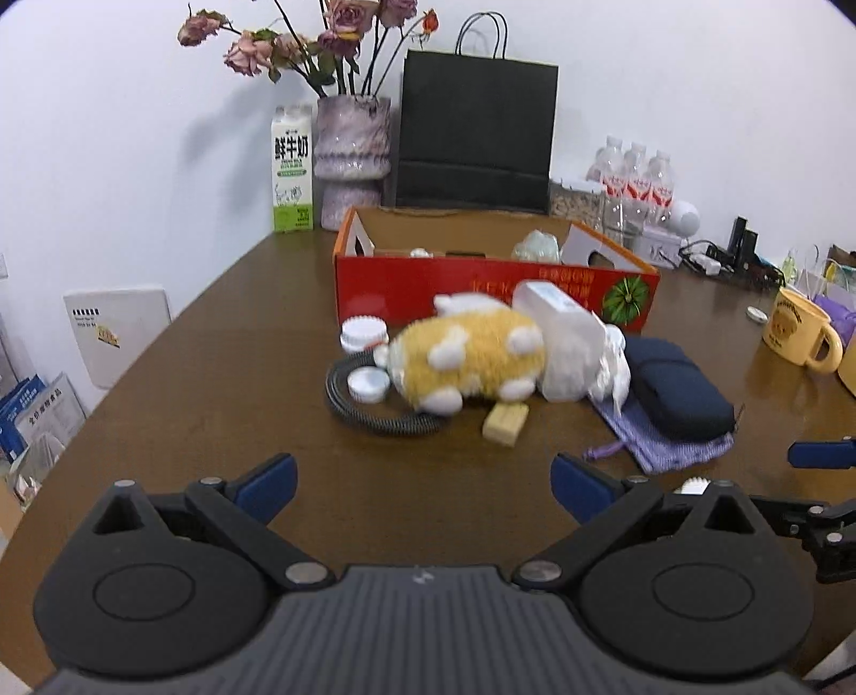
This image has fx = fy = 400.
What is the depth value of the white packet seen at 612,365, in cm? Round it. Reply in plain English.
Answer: By my estimate, the white packet seen at 612,365 is 26 cm from the camera.
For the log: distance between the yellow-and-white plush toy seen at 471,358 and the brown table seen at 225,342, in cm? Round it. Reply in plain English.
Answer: A string stretched from the yellow-and-white plush toy seen at 471,358 to the brown table seen at 225,342 would measure 24 cm.
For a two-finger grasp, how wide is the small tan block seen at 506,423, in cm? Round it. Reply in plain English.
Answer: The estimated width of the small tan block seen at 506,423 is 2 cm.
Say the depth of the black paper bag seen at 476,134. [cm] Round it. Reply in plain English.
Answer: The camera sees the black paper bag seen at 476,134 at a depth of 58 cm.
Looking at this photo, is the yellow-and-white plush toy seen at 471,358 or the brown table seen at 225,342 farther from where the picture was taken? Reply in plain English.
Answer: Between the yellow-and-white plush toy seen at 471,358 and the brown table seen at 225,342, the one lying at greater depth is the brown table.
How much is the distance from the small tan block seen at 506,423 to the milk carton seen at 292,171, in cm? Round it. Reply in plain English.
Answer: The small tan block seen at 506,423 and the milk carton seen at 292,171 sit about 59 cm from each other.
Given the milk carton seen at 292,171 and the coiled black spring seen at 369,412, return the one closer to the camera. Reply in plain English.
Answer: Between the milk carton seen at 292,171 and the coiled black spring seen at 369,412, the one more in the foreground is the coiled black spring.
